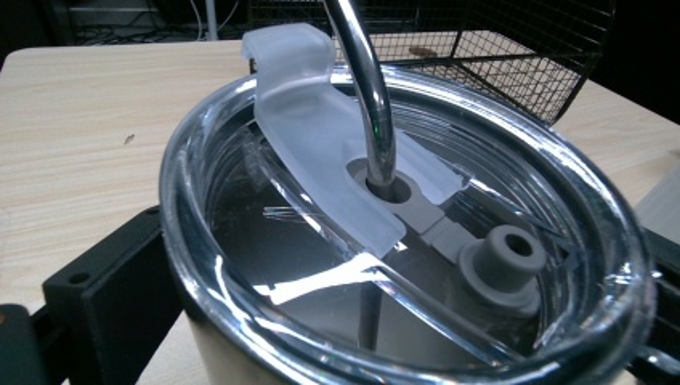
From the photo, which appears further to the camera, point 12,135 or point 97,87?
point 97,87

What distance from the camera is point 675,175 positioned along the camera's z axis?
0.759 feet

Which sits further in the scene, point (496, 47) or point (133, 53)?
point (496, 47)

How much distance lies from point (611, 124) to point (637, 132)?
33 mm

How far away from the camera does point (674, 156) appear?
1.426ft

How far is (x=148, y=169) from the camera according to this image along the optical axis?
0.292 metres

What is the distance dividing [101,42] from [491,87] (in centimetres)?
207.0

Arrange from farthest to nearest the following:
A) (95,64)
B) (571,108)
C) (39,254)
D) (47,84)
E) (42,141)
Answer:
(571,108) > (95,64) > (47,84) > (42,141) > (39,254)

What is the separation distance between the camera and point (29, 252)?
0.729ft

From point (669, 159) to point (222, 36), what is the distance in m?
2.200

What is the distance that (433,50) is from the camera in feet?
1.949

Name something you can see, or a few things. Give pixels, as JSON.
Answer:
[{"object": "metal straw", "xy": [364, 89]}]

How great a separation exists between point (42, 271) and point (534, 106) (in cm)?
55.4

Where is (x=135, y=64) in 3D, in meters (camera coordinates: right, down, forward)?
(-0.247, -0.155, 0.417)

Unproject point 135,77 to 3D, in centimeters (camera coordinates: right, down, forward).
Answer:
(-23.5, -13.2, 39.7)

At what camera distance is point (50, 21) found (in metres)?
1.266

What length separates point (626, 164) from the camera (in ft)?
1.326

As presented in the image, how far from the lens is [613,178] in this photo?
0.378 m
